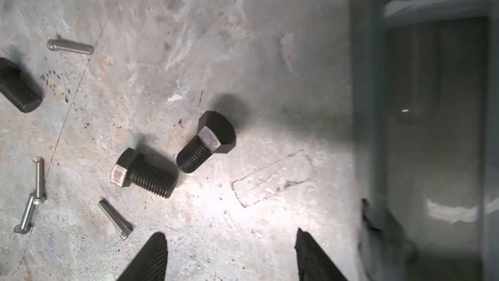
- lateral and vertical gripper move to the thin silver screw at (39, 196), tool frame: 161 mm to the left, then 65 mm down
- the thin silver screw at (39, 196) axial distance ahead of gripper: 89 mm
